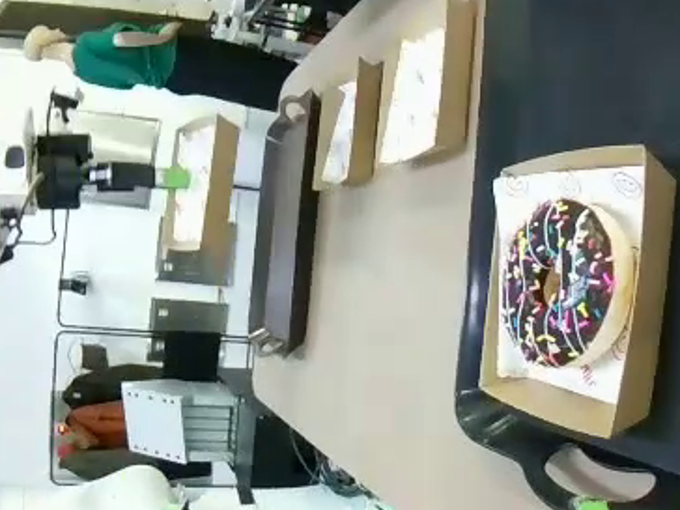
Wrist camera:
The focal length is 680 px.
Depth estimate for the sprinkled donut at pixel (570, 284), please. Use centimetres. Round it. Say it as you would aloud.
Thirty-four centimetres

How much larger is the depth of the point at (245, 398) than that of the point at (458, 161) in centimetres? Round it. Say it as you would aloud.
One hundred forty-eight centimetres

depth of the point at (580, 66)
Use centimetres. Round it. Say it as you would aloud.
Forty-one centimetres

Is distance camera to the point at (320, 56) smaller than 49 centimetres? (Y/N)
N

Can you tell how far the point at (223, 152) is from the camera in centimetres? Round it. Say it as you would aloud.
Seventy-one centimetres

